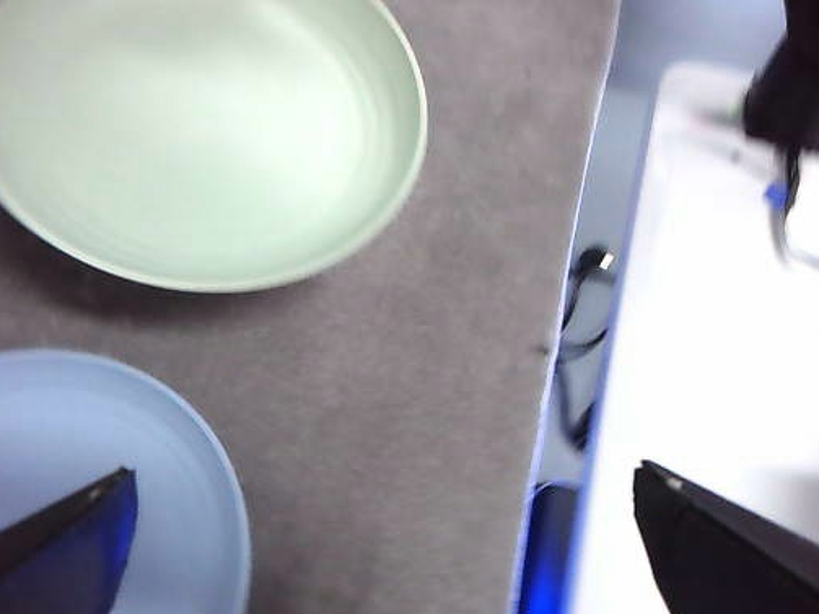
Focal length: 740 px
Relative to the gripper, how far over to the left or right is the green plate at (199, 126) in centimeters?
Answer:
10.2 centimetres to the left
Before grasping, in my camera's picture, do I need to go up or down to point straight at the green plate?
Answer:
Up
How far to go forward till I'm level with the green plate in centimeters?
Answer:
30.5 centimetres
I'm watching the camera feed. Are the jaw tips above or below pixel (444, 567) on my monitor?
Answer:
Above
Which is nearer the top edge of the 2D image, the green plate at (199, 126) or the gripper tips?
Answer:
The green plate at (199, 126)
